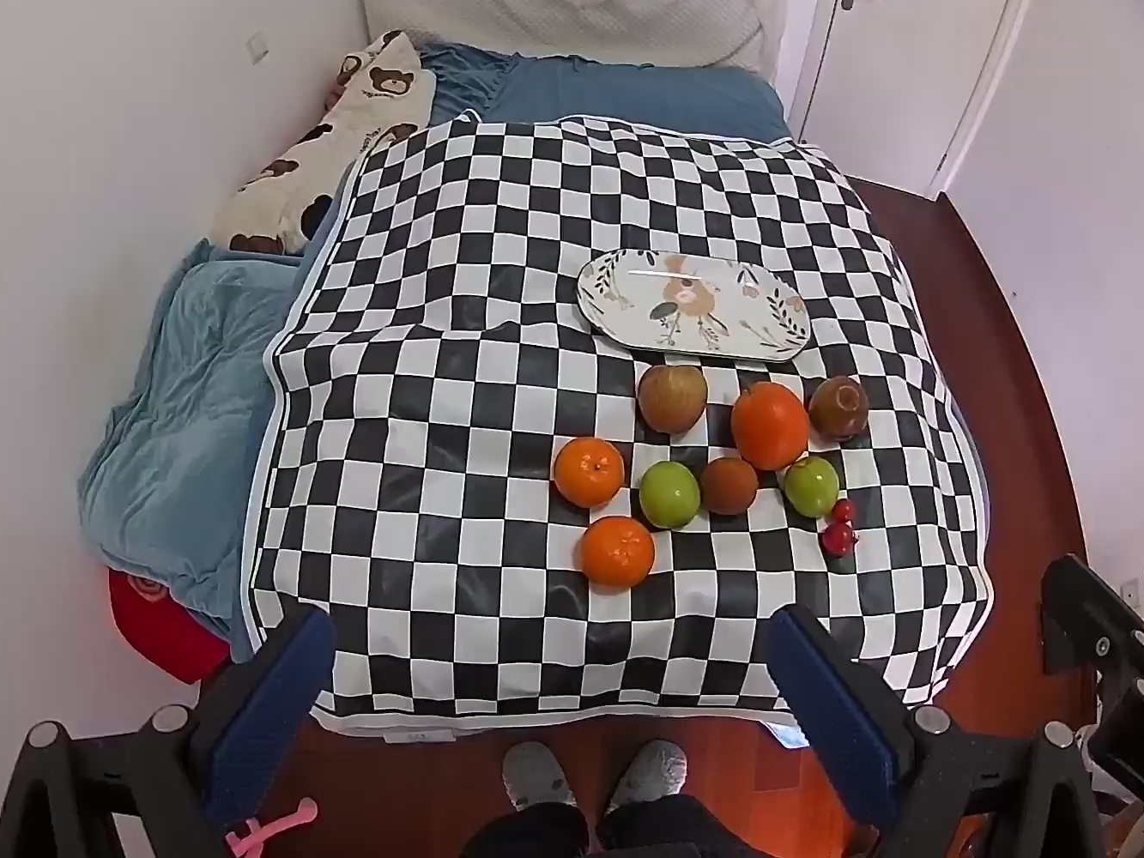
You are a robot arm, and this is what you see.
Q1. Which is the smaller object in reality, the checkered cloth seen at 436,363 or the brown-orange fruit seen at 674,394?
A1. brown-orange fruit

Q2. For a robot that picked up the oval floral ceramic plate seen at 655,301, which way would it carry it to reach the checkered cloth seen at 436,363, left or right in the frame?
A2. left

Q3. The checkered cloth seen at 436,363 is fixed in place; which horizontal direction should the brown-orange fruit seen at 674,394 be shifted to reach it?
A3. left

